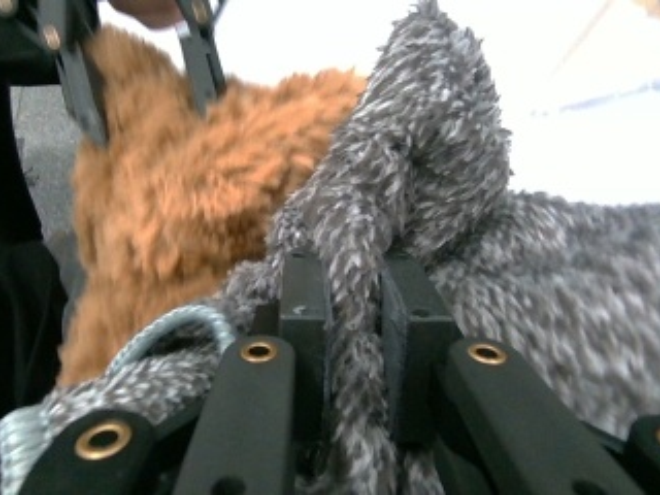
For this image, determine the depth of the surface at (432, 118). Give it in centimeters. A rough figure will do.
Estimated at 9 cm.
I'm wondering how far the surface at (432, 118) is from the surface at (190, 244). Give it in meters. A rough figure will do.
0.10 m
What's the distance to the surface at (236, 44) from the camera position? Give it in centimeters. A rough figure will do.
Looks like 42 cm.
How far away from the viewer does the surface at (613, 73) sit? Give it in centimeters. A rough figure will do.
Estimated at 39 cm.
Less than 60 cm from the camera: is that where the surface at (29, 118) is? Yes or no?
No.
